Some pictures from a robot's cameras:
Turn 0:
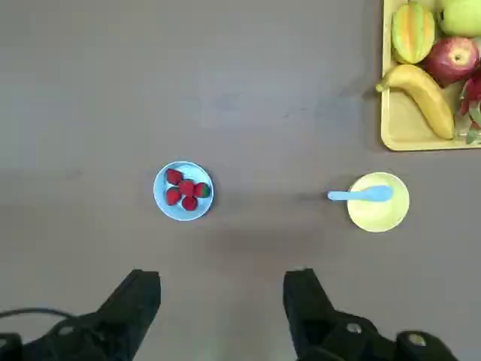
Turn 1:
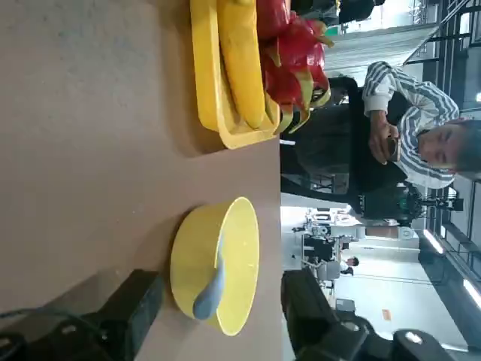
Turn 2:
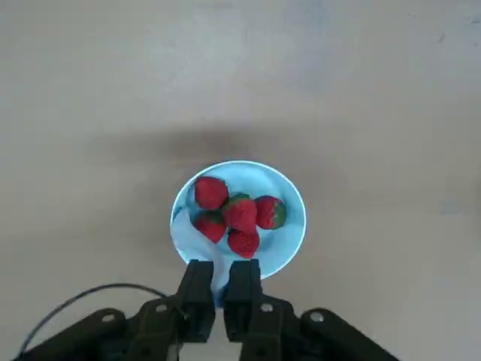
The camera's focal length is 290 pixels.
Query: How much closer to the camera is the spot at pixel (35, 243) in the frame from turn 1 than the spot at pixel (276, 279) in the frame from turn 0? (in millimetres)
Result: 511 mm
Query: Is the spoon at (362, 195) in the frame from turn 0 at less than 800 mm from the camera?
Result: yes
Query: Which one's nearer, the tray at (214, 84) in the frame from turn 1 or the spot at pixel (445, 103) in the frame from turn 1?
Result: the tray at (214, 84) in the frame from turn 1
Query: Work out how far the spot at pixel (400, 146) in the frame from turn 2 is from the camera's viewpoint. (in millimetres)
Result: 300 mm
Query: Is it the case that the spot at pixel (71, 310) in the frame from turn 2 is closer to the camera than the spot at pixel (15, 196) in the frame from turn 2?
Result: no
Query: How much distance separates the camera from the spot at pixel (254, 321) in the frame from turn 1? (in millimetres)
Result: 471 mm
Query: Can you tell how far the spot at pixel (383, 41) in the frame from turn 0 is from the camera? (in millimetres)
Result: 534 mm
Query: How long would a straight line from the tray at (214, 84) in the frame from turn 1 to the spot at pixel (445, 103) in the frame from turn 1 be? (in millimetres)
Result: 1118 mm
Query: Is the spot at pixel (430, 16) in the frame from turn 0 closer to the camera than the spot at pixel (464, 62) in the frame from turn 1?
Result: yes
